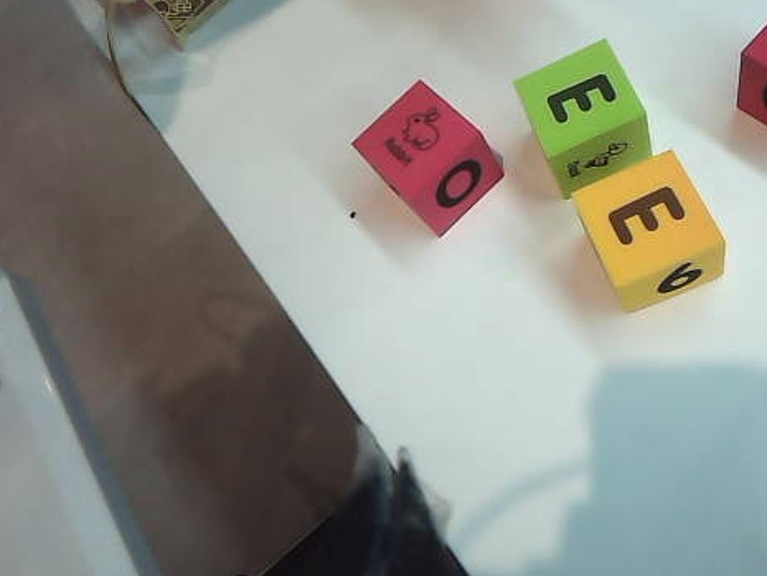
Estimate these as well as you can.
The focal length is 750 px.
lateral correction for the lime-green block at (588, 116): right
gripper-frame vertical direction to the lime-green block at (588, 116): down
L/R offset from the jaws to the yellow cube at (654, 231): right 8.9 cm
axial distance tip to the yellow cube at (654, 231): 20.7 cm
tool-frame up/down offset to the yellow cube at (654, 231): down 10.5 cm
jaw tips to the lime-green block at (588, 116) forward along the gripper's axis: 26.2 cm
